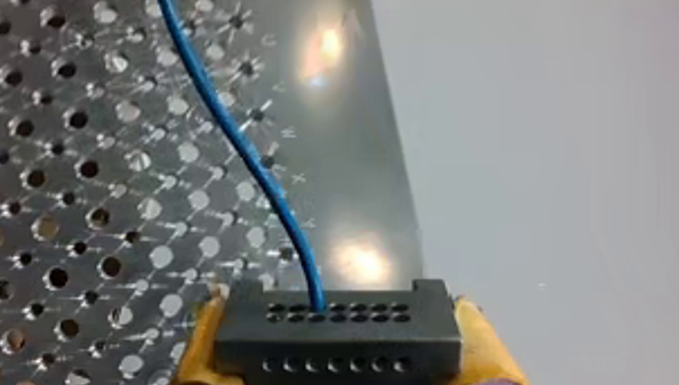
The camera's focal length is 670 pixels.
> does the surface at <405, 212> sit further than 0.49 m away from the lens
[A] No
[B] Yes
[A] No
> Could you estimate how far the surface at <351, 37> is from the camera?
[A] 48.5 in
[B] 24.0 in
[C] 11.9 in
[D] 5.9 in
[C] 11.9 in
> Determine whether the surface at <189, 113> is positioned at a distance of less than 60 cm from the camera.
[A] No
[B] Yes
[B] Yes
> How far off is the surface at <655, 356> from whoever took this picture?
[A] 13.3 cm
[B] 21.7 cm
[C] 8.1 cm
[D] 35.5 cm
[D] 35.5 cm
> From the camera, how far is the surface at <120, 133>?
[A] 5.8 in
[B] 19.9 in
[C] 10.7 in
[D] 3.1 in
[C] 10.7 in
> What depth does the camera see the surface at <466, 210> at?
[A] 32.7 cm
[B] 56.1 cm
[A] 32.7 cm
